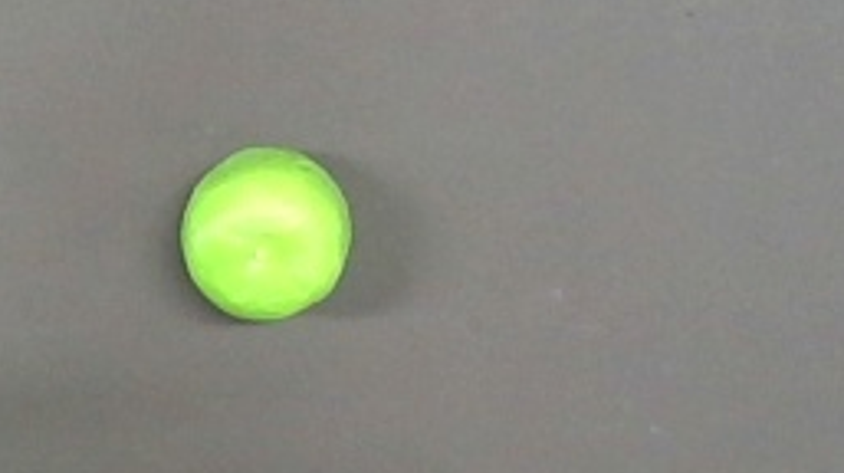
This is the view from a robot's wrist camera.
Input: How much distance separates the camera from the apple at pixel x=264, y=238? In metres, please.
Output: 0.550 metres.
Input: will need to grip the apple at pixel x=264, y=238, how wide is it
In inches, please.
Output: 3.1 inches.
